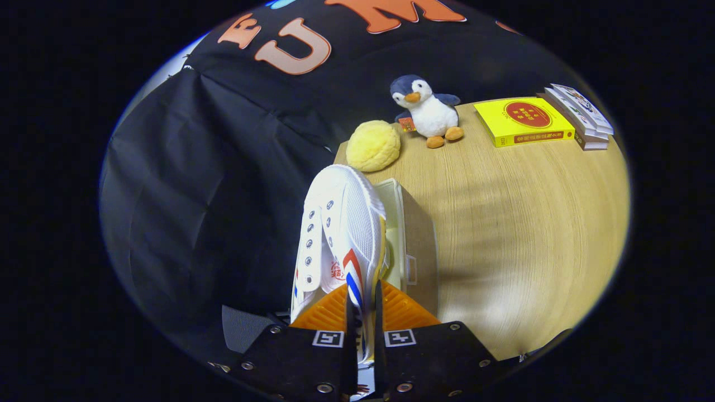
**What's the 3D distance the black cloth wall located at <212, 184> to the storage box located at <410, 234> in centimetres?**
95.1 cm

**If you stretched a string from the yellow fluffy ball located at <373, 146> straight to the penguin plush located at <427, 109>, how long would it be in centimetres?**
19.0 cm

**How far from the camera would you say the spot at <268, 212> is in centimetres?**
95.3 cm

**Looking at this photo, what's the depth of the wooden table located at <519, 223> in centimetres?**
25.1 cm

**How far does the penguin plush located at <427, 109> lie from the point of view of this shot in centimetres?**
38.3 cm

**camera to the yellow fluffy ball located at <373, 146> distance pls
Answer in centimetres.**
46.9 cm

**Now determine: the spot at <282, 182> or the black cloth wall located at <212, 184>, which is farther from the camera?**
the spot at <282, 182>

